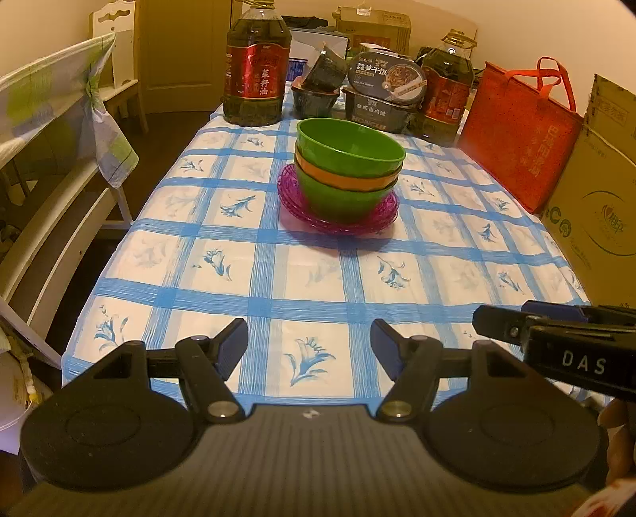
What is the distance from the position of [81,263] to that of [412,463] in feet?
4.10

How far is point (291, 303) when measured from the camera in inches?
13.27

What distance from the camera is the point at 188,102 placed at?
6.022ft

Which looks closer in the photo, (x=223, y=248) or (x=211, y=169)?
(x=223, y=248)

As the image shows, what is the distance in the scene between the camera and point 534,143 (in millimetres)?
519

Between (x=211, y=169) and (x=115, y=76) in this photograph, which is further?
(x=115, y=76)

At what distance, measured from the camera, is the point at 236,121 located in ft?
2.20

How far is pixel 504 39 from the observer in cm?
118.6

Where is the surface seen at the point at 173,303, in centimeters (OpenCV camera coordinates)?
(-15.7, 5.9, 31.3)

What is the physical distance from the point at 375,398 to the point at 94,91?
989mm

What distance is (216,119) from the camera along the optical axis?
2.253 ft

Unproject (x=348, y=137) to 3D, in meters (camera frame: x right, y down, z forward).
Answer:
(0.058, -0.178, 0.434)

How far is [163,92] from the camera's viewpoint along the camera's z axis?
5.763 feet

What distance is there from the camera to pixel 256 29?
51.7 centimetres

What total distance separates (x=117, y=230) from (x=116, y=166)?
336 millimetres

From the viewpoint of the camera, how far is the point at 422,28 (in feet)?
4.53

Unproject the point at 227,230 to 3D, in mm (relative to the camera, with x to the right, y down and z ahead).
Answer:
(-116, -30, 406)

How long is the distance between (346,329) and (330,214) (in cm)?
15.5

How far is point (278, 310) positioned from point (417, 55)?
1.88 m

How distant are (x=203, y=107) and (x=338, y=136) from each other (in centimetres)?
187.0

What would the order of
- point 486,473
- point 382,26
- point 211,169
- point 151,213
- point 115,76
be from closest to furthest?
1. point 486,473
2. point 151,213
3. point 211,169
4. point 115,76
5. point 382,26

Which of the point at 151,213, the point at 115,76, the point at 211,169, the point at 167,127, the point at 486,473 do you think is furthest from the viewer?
the point at 167,127

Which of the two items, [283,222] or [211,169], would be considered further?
[211,169]
